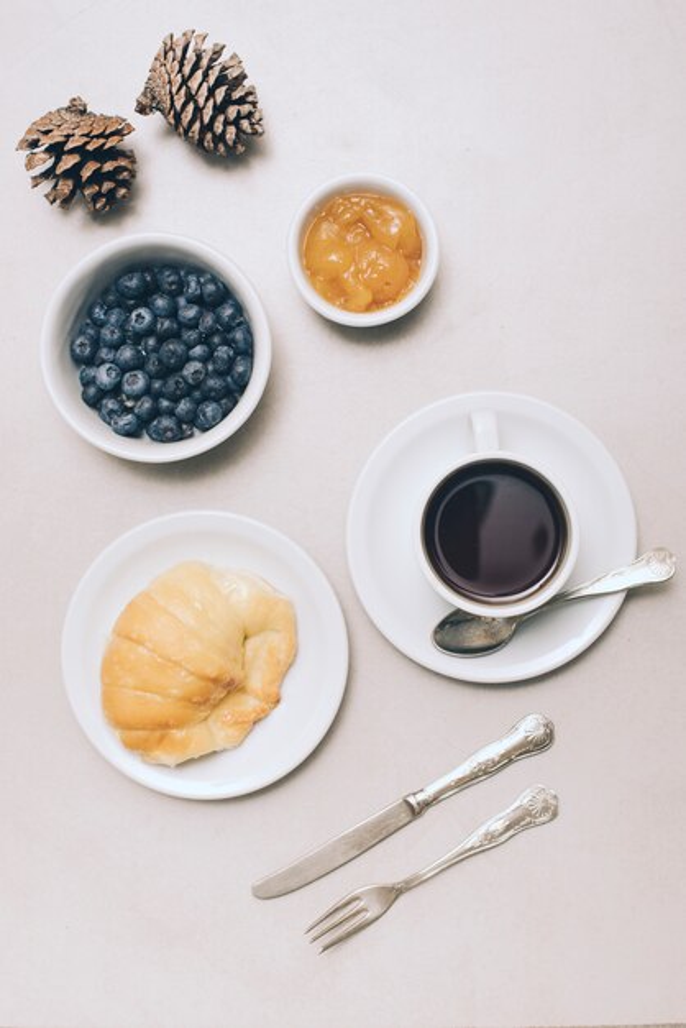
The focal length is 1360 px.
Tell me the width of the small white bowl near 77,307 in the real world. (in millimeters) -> 117
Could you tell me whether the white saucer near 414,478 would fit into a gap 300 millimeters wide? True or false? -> true
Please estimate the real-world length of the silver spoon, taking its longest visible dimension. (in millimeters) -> 131
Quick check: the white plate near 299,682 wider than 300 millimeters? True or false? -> false
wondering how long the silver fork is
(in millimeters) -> 153
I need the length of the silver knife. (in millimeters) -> 184
